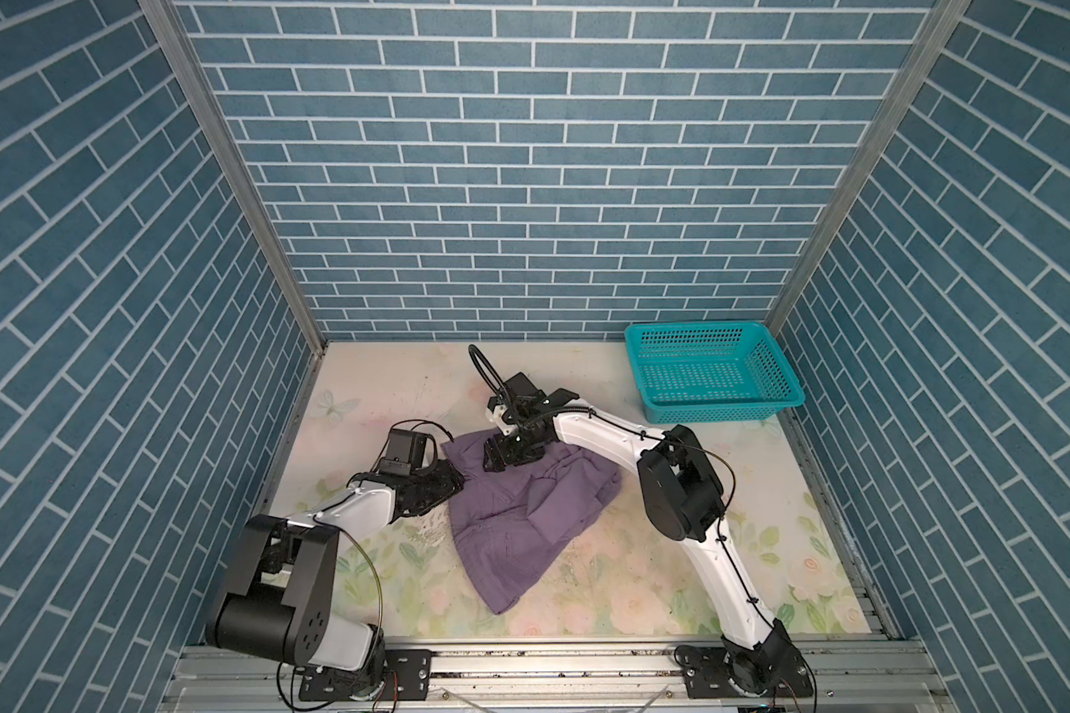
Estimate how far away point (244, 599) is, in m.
0.447
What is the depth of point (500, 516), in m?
0.879
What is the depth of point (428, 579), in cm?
85.3
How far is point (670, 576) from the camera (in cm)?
85.9
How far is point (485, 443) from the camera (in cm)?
90.2
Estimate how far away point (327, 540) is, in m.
0.464
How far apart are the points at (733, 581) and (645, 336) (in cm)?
64.1
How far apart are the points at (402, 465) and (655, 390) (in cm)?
66.4
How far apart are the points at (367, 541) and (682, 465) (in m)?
0.605
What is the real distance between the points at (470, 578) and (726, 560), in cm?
42.8
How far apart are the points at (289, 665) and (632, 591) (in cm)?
59.6
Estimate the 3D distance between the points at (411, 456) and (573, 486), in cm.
31.3
